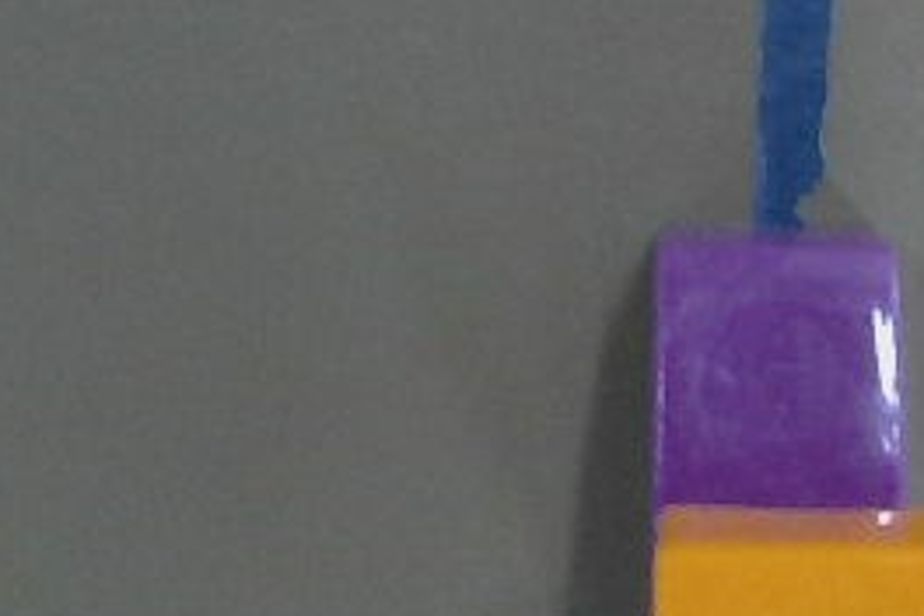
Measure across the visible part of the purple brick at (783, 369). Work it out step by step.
Physical size ~ 3.1 cm
Endpoints: (656, 369), (901, 369)
Apparent size = 901 - 656 = 245 px
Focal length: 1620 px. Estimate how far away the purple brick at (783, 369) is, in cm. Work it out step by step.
Depth = focal length * physical size / apparent size = 1620 * 3.1 / 245 = 20.5 cm
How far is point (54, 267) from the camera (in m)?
0.227
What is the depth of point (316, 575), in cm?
22.9
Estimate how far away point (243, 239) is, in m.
0.227
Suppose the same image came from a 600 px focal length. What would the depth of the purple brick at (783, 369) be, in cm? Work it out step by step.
Depth = focal length * physical size / apparent size = 600 * 3.1 / 245 = 7.6 cm
